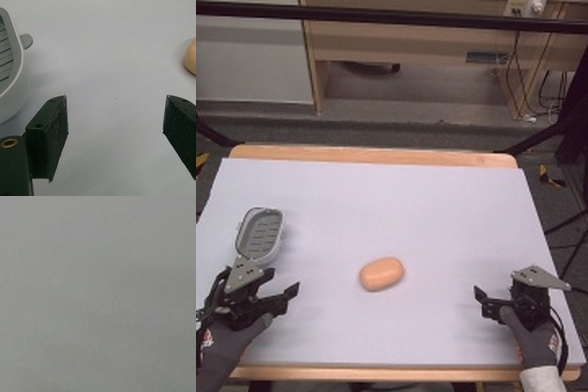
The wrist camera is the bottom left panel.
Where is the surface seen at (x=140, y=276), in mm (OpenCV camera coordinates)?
(18, -7, 168)

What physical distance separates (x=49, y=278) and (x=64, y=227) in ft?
0.110

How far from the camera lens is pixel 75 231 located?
0.628 feet

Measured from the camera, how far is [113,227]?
19.0cm

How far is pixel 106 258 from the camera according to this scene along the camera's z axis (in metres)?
0.177

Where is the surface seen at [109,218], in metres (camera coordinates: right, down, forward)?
(0.006, -0.036, 0.195)

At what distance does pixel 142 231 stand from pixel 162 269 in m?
0.027

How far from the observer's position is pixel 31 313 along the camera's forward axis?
160 millimetres

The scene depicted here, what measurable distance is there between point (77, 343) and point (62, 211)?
81 mm

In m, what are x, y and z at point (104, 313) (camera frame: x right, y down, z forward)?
(0.003, 0.008, 0.157)

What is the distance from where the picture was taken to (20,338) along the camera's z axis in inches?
5.99

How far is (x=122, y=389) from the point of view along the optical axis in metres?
0.134

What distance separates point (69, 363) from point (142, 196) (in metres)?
0.103

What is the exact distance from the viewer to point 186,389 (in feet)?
0.432

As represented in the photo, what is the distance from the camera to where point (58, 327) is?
6.06 inches

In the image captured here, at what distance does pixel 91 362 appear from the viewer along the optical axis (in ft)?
0.466
